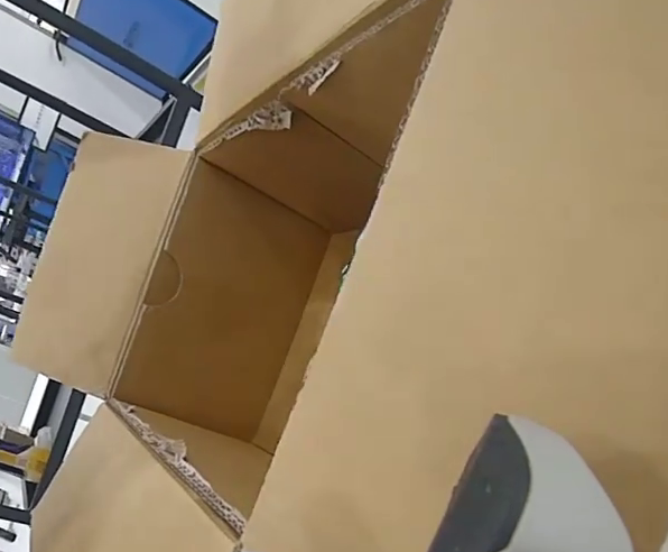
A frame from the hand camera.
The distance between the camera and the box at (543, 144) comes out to 18.0 cm.
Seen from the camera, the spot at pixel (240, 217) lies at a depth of 50.5 cm.
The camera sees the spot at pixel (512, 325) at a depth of 16.6 cm.
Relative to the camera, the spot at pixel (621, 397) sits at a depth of 14.0 cm.
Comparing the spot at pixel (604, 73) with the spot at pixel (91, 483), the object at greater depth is the spot at pixel (91, 483).
